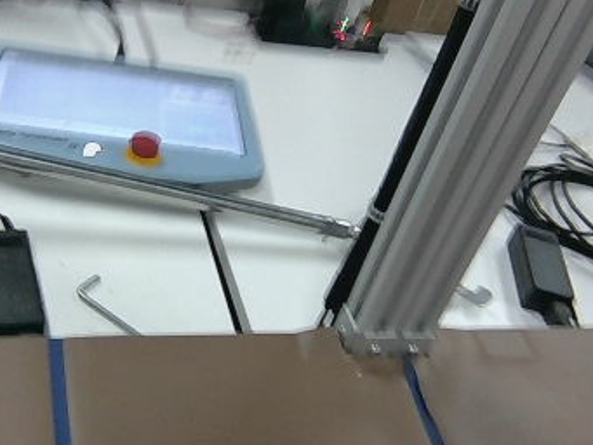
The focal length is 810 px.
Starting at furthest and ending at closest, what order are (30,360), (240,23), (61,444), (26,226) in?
(240,23)
(26,226)
(30,360)
(61,444)

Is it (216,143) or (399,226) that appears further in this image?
(216,143)

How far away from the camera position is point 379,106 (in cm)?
107.3

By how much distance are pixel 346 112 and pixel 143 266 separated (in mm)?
429

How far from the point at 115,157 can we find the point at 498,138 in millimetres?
405

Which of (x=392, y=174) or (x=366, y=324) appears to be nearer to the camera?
(x=392, y=174)

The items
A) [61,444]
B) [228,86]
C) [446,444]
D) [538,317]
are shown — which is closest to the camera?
[61,444]

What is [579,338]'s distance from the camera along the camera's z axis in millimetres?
683

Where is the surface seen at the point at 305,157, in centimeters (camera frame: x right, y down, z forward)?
(1.0, -7.4, 92.4)

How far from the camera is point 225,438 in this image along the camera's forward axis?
1.653 ft

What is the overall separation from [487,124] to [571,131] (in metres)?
0.758

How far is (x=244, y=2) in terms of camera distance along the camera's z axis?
46.34 inches

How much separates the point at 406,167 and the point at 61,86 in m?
0.475

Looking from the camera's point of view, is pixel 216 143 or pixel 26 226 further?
pixel 216 143

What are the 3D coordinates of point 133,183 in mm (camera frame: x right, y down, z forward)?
(-151, -36, 739)

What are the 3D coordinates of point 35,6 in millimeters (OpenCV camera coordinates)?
(-339, -282, 1034)

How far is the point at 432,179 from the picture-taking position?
48.5 cm

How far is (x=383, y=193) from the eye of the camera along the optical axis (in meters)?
0.535

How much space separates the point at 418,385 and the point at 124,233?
30.4 cm

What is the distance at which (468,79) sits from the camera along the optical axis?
17.72 inches

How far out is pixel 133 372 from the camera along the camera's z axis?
0.522 m

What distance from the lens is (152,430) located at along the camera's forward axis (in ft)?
1.616

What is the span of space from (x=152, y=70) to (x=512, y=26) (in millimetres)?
572
